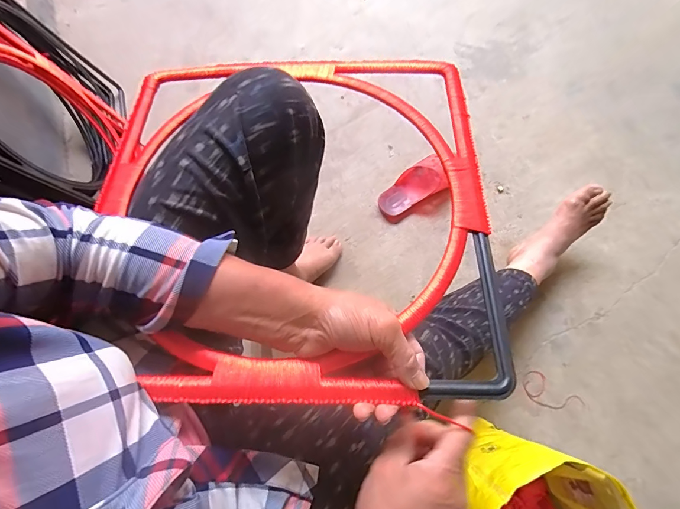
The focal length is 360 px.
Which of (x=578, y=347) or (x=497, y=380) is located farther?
(x=578, y=347)

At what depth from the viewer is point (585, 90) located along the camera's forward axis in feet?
3.067

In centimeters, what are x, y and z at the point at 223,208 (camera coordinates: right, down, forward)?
(-12.9, -5.1, 40.2)

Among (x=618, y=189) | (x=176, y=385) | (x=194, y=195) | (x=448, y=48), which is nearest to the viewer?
(x=176, y=385)

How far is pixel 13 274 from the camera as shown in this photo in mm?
242

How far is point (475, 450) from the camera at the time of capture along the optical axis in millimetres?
554

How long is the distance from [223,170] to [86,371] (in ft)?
0.744

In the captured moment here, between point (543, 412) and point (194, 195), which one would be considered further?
point (543, 412)

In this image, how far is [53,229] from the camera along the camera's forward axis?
272mm

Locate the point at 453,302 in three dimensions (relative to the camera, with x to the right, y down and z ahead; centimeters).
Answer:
(19.5, 8.3, 62.4)

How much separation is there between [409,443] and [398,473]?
0.037 meters

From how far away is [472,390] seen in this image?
0.995 feet

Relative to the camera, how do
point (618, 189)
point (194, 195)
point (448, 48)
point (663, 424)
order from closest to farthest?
point (194, 195) → point (663, 424) → point (618, 189) → point (448, 48)

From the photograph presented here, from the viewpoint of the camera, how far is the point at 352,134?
0.932 m

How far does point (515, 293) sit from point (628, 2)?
1012 mm

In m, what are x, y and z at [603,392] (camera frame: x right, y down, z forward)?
(0.525, 0.276, 0.722)

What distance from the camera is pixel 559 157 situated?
884 mm

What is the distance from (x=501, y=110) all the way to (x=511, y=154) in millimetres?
130

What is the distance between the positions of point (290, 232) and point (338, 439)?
29.2 centimetres

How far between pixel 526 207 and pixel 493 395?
0.669 metres

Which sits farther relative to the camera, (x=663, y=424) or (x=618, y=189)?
(x=618, y=189)

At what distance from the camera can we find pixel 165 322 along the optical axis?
0.983ft

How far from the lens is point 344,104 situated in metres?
0.974
